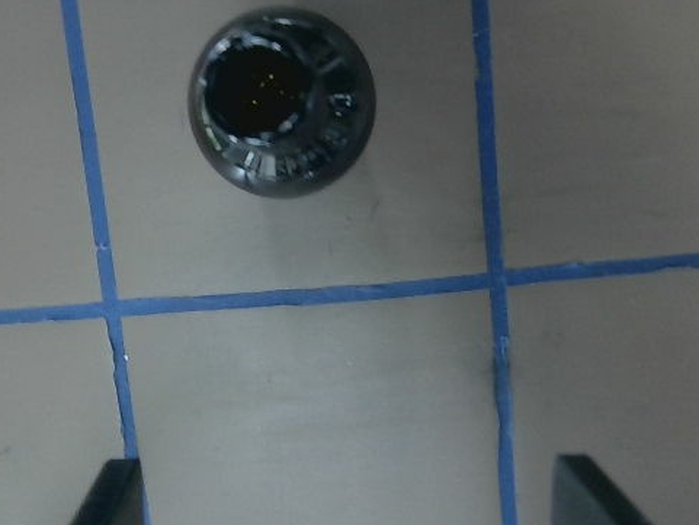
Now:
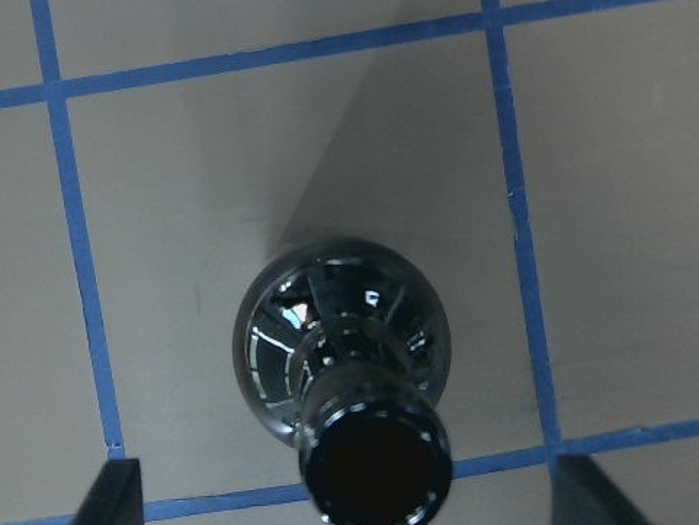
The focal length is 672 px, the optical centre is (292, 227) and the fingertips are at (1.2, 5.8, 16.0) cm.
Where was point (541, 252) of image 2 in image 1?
[499, 92]
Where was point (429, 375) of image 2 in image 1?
[348, 135]
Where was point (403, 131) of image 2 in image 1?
out of view
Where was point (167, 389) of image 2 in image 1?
[152, 197]
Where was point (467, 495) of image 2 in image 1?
[412, 311]
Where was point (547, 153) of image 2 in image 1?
out of view
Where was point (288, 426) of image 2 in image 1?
[242, 169]
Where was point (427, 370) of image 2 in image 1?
[347, 129]
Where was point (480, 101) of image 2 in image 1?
out of view
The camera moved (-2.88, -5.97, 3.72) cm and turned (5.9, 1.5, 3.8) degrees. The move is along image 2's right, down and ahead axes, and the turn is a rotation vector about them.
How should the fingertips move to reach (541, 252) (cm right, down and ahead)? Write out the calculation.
In image 1: (499, 92)
Lens distortion: small
With the camera's turn undone = (499, 92) rotated by (-5.9, -1.5, -3.8) degrees = (470, 151)
Parallax in y = 151 − 252 = -101 px
Pixels from centre = 151 − 227 = -76 px
Depth = (focal length × move down − pixels from centre × move ahead) ÷ parallax = (672 × (-5.97) − (-76) × 3.72) ÷ (-101) = (-4011.84 − (-282.72)) ÷ (-101) = -3729.12 ÷ (-101) = 36.9 cm
Right of the camera = (x − centre x) × depth ÷ focal length = (541 − 292) × 36.9 ÷ 672 = 13.7 cm
Down from the camera = (y − centre y) × depth ÷ focal length = (252 − 227) × 36.9 ÷ 672 = 1.4 cm
From the fingertips = (right, down, depth) − fingertips = (13.7, 1.4, 36.9) − (1.2, 5.8, 16.0) = (12.5, -4.4, 20.9) cm
Between the fingers? no
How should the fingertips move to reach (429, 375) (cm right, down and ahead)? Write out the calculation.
In image 1: (348, 135)
Lens distortion: small
With the camera's turn undone = (348, 135) rotated by (-5.9, -1.5, -3.8) degrees = (326, 202)
Parallax in y = 202 − 375 = -173 px
Pixels from centre = 202 − 227 = -25 px
Depth = (focal length × move down − pixels from centre × move ahead) ÷ parallax = (672 × (-5.97) − (-25) × 3.72) ÷ (-173) = (-4011.84 − (-93)) ÷ (-173) = -3918.84 ÷ (-173) = 22.7 cm
Right of the camera = (x − centre x) × depth ÷ focal length = (429 − 292) × 22.7 ÷ 672 = 4.6 cm
Down from the camera = (y − centre y) × depth ÷ focal length = (375 − 227) × 22.7 ÷ 672 = 5.0 cm
From the fingertips = (right, down, depth) − fingertips = (4.6, 5.0, 22.7) − (1.2, 5.8, 16.0) = (3.4, -0.8, 6.7) cm
Between the fingers? no
